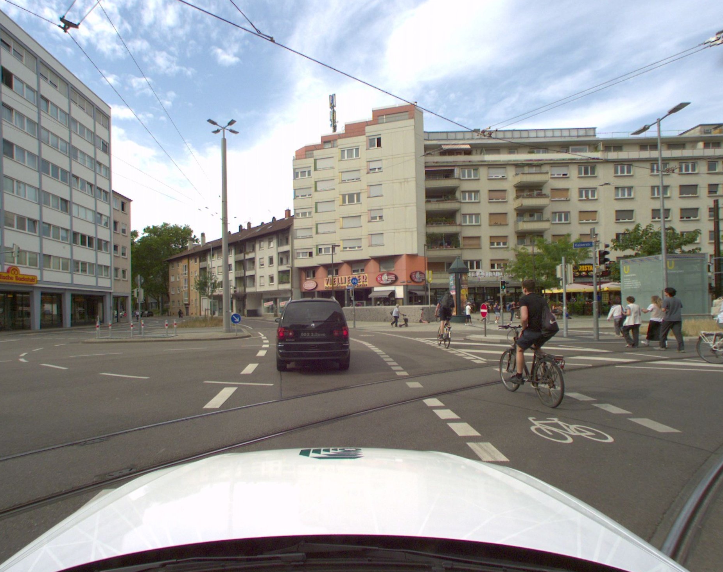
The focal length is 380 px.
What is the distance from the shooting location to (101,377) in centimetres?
772

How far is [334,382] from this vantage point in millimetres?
7713

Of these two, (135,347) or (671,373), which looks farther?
(135,347)

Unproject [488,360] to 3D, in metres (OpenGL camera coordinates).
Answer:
(3.32, -1.97, -10.37)

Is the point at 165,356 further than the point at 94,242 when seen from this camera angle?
No

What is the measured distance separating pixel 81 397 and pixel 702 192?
2512 inches

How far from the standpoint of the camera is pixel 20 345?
17143mm

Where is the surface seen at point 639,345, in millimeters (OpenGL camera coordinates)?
(9051, -1977, -13362)

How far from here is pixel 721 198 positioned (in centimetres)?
4989

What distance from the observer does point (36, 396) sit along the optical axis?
19.9 feet

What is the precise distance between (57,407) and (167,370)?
3383mm

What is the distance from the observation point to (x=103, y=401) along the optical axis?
5868 mm

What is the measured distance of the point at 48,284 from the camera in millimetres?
31475

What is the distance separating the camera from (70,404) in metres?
5.65

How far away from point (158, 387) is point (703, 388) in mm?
9633

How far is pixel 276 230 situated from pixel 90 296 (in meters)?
26.3

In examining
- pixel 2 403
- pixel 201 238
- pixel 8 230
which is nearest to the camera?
pixel 2 403

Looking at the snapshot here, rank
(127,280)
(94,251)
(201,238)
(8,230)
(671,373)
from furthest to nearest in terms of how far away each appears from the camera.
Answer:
(201,238)
(127,280)
(94,251)
(8,230)
(671,373)

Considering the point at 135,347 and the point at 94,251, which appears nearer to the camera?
the point at 135,347

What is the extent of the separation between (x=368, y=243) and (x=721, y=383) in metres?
39.6

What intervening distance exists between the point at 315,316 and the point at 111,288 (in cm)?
4288

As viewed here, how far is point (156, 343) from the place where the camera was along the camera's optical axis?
17.6 meters

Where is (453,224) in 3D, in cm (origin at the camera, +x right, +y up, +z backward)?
(1055, 709, -4624)
